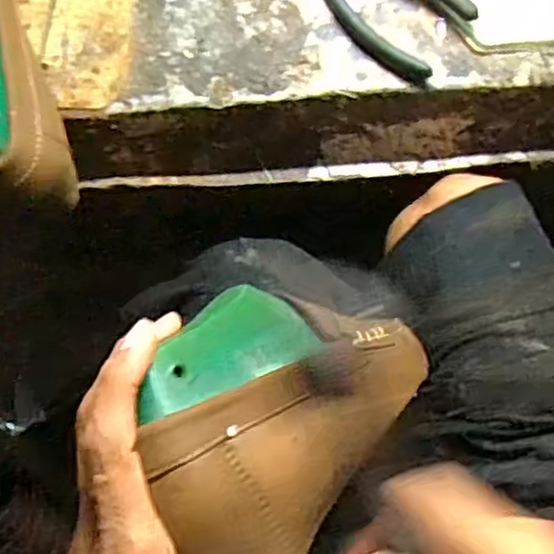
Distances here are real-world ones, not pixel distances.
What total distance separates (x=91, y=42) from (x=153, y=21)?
0.141 ft

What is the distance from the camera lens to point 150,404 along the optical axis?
28.0cm

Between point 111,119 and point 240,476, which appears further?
point 111,119

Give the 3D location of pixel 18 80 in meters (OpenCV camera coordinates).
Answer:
(-0.144, -0.109, 0.380)

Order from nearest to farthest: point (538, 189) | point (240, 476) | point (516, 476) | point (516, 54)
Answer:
1. point (240, 476)
2. point (516, 476)
3. point (516, 54)
4. point (538, 189)

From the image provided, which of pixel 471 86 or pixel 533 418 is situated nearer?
pixel 533 418

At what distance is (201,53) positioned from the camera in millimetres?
445

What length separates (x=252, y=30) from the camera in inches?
17.66

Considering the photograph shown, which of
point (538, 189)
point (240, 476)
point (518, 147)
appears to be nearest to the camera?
point (240, 476)

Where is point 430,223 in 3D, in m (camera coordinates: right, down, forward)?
(0.096, -0.033, 0.428)

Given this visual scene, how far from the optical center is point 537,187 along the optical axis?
3.230ft

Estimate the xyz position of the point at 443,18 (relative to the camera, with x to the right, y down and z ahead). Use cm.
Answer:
(10.9, -16.9, 44.5)

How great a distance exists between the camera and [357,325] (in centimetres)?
38.7

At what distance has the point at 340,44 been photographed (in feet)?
1.451

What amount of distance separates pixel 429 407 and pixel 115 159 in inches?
10.54

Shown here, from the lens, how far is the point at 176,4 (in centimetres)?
45.6

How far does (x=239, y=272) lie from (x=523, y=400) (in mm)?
206

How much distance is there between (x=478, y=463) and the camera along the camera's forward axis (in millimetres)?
385

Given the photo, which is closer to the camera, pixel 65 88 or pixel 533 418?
pixel 533 418

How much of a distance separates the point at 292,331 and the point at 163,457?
0.114 meters

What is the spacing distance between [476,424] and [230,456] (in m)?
0.174

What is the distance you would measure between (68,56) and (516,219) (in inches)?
12.05

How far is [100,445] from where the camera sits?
261mm
